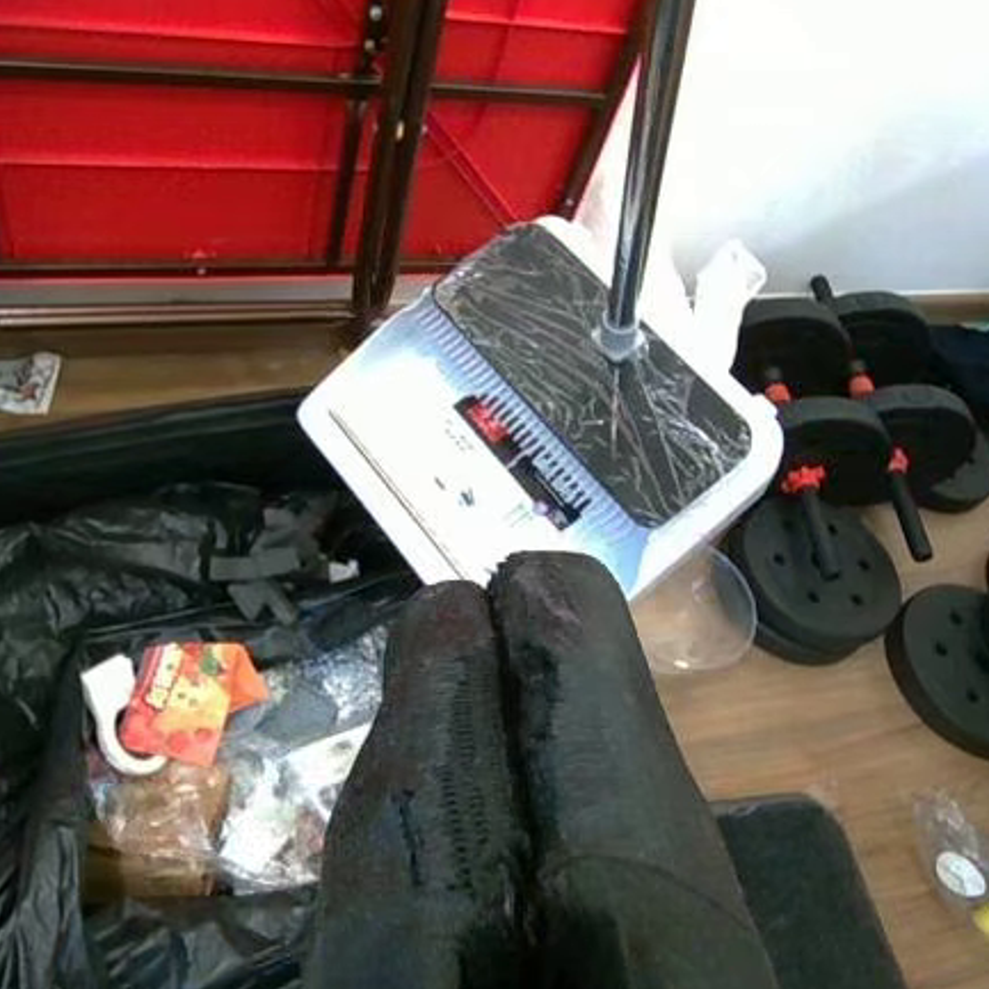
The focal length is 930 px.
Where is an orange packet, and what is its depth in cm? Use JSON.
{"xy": [177, 684], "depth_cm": 70.3}
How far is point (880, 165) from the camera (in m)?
1.167
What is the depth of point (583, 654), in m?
0.077
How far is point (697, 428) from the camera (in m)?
0.579
